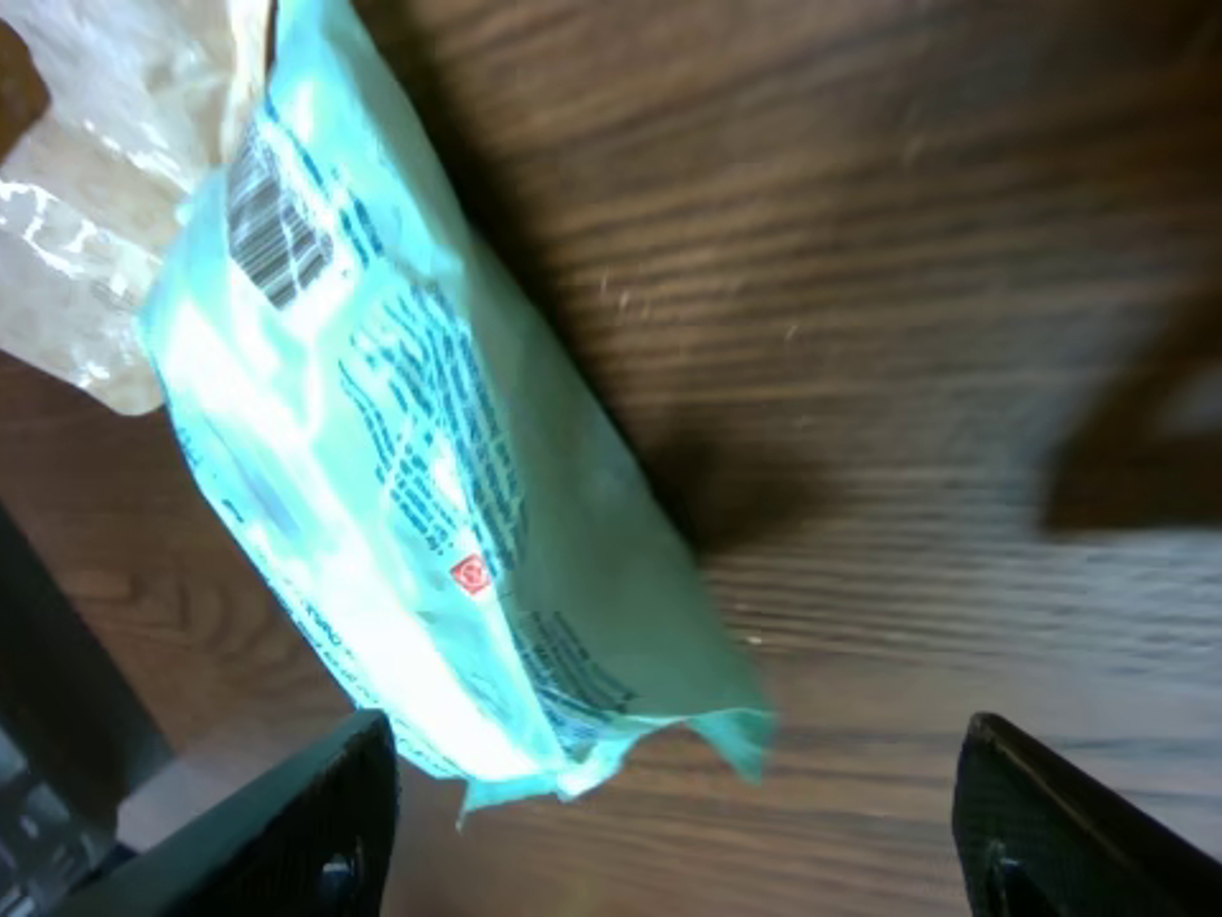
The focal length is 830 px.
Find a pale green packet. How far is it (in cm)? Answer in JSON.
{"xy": [416, 472], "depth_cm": 11.7}
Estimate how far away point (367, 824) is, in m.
0.09
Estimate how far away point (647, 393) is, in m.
0.13
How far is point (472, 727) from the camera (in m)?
0.13
